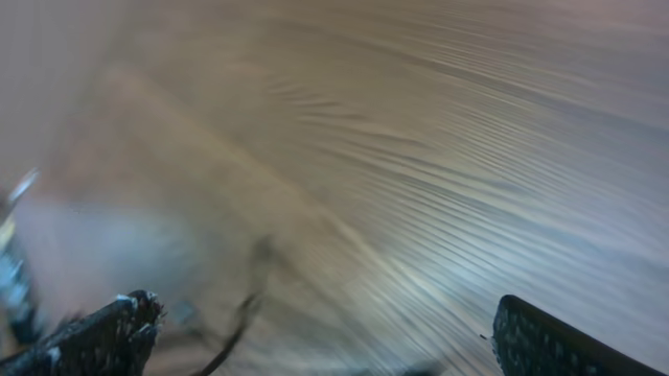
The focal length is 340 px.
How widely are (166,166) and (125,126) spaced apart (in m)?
0.18

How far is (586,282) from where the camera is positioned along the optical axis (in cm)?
26.8

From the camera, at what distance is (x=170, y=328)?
1.459 feet

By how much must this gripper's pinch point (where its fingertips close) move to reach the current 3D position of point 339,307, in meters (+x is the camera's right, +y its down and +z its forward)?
(0.008, 0.091, 0.256)

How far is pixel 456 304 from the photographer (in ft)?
1.00

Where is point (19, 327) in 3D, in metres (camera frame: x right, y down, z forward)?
(-0.556, 0.252, 0.601)

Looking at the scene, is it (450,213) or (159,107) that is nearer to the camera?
(450,213)

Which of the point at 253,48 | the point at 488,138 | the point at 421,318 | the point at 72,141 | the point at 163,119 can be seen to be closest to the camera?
the point at 421,318

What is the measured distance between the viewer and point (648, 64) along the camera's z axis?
29.4cm

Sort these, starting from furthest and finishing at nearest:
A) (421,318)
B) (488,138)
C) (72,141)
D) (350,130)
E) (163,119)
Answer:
(72,141) → (163,119) → (350,130) → (488,138) → (421,318)

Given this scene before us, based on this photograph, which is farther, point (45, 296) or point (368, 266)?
point (45, 296)

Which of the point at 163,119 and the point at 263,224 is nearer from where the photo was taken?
the point at 263,224

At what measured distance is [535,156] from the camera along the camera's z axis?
1.024ft

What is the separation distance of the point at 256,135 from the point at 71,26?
0.56 meters

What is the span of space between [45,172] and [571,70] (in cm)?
96.1

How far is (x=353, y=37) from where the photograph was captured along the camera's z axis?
1.494 feet

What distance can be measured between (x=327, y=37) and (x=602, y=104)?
1.097ft

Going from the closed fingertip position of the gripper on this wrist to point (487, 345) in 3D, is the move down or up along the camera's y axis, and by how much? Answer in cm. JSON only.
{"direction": "down", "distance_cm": 9.9}

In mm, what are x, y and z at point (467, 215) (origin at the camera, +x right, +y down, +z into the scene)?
(130, 28, 323)

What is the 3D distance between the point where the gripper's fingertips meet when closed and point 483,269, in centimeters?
25.2

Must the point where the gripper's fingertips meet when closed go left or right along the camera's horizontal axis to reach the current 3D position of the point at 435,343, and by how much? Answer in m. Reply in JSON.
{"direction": "right", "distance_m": 0.093}

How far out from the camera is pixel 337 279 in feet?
1.19

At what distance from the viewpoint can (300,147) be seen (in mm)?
438

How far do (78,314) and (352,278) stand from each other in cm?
48.0

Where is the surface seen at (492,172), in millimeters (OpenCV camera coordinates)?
(155, -13, 324)

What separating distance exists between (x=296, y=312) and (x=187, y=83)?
0.45 meters

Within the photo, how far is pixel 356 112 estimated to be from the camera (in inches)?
16.38
